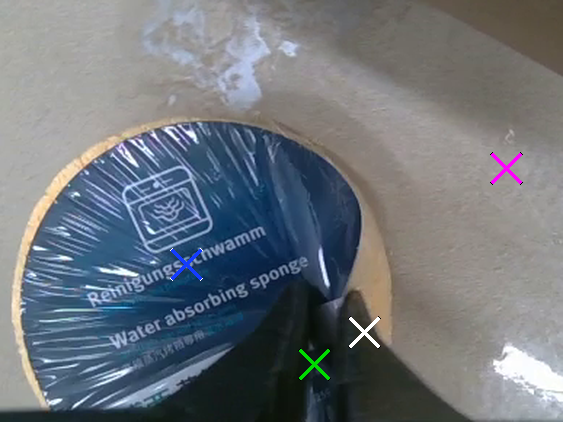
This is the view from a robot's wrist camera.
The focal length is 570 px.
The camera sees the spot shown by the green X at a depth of 12 cm.
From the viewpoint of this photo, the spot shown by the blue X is 15 cm away.
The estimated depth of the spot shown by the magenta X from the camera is 15 cm.
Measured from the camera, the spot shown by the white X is 11 cm away.
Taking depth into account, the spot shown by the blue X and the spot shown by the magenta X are 9 cm apart.
